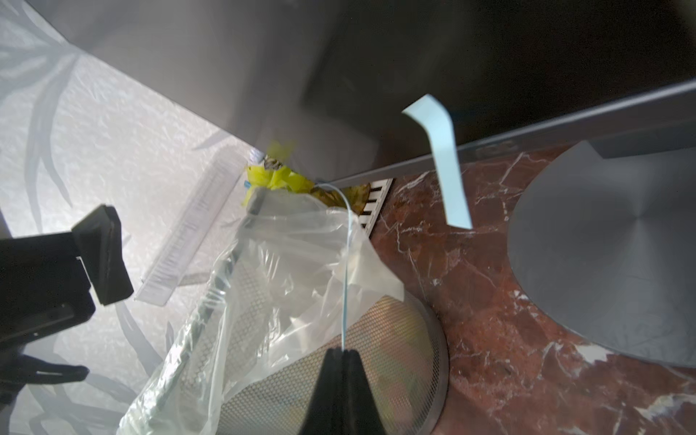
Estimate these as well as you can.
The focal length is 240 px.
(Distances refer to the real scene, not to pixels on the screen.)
1. distance from pixel (220, 362) to pixel (197, 401)? Reply in plain English.
Going straight from pixel (220, 362) to pixel (197, 401) covers 3 centimeters.
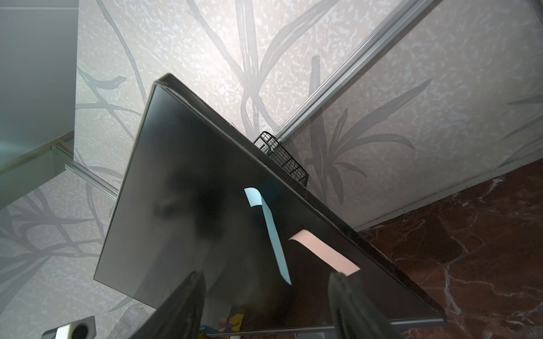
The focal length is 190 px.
2. distance from pixel (252, 293) to pixel (406, 245)? Reply in plain English.
Going straight from pixel (252, 293) to pixel (406, 245) covers 40 centimeters.
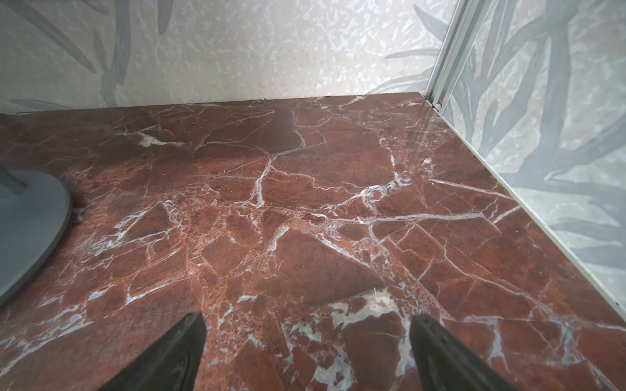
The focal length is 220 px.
3. distance from pixel (447, 126) to pixel (304, 311)? Reply in plain English.
Going straight from pixel (447, 126) to pixel (304, 311) covers 32 centimeters.
